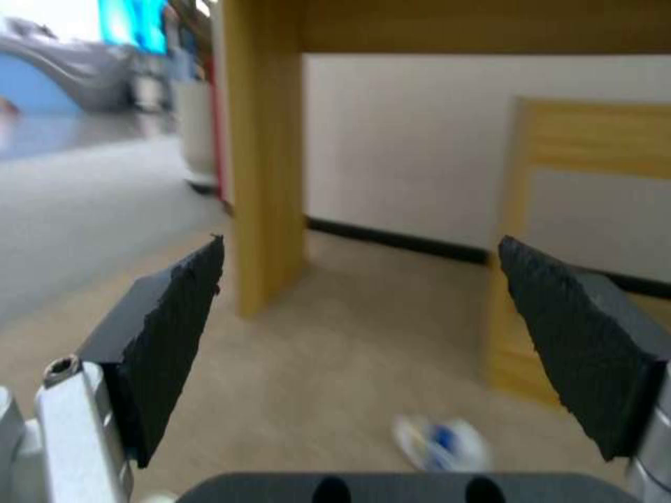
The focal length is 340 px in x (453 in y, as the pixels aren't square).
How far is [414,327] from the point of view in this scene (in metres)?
0.954

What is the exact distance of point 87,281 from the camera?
1122 millimetres

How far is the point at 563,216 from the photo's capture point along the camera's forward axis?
3.778 feet

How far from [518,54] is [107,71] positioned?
19.827 ft

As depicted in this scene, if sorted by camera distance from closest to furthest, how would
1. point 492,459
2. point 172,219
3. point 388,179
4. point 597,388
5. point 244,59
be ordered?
point 597,388
point 492,459
point 244,59
point 388,179
point 172,219

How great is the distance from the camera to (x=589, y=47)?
81.0 centimetres

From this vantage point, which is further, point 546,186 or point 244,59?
point 546,186

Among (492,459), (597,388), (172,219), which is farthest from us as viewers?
(172,219)

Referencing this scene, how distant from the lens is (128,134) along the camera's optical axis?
378.7 cm

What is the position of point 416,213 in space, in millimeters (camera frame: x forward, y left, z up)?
(1346, -320, 112)

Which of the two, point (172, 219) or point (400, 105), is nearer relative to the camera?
point (400, 105)

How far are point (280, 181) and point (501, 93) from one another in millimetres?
791

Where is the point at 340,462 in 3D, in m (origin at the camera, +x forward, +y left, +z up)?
(0.613, -0.007, -0.290)

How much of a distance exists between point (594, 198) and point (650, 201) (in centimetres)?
14.7

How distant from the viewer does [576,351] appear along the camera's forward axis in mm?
88

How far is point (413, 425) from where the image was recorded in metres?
0.618

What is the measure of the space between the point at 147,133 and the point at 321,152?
3.363 m

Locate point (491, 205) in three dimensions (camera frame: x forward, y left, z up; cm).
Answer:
(123.8, -57.2, 12.5)

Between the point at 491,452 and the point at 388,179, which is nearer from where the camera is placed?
the point at 491,452

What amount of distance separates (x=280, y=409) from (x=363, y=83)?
988 mm

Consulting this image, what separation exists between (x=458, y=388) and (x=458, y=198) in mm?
666

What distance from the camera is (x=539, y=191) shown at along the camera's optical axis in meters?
1.162

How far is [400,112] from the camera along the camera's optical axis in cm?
129.0
